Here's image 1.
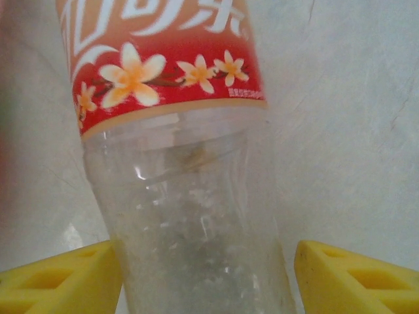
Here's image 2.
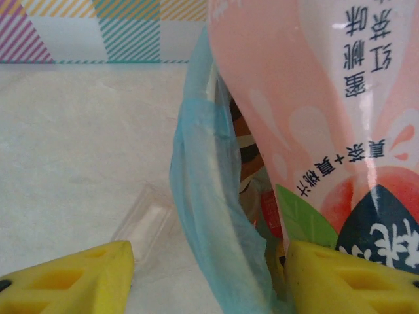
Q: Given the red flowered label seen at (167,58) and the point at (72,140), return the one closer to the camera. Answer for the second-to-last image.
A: Between the point at (72,140) and the red flowered label seen at (167,58), the nearer to the camera turns out to be the red flowered label seen at (167,58).
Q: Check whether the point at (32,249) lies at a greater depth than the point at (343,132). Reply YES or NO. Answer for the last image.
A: YES
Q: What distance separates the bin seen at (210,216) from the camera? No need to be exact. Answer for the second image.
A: From the look of it, the bin seen at (210,216) is 9 cm from the camera.
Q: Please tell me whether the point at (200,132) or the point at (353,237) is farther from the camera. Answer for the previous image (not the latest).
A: Of the point at (200,132) and the point at (353,237), the more remote from the camera is the point at (353,237).
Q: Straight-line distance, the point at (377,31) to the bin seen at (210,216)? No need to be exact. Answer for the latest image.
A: In the real scene, the point at (377,31) and the bin seen at (210,216) are separated by 7 cm, point to point.
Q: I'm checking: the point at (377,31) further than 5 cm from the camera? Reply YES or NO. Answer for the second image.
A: YES
